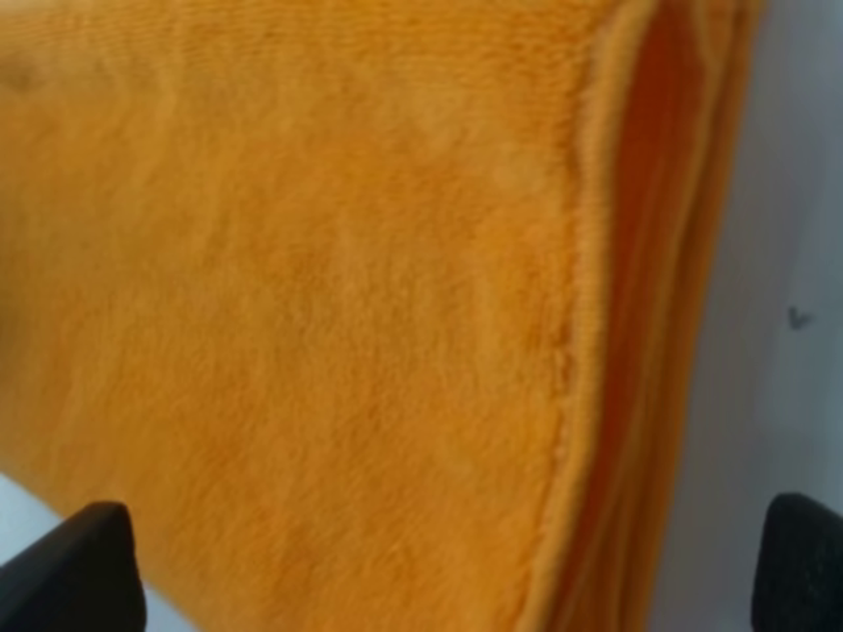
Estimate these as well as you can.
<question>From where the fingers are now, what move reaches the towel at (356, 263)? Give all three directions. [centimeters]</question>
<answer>left by 1.5 centimeters, then up by 2.0 centimeters, then forward by 6.0 centimeters</answer>
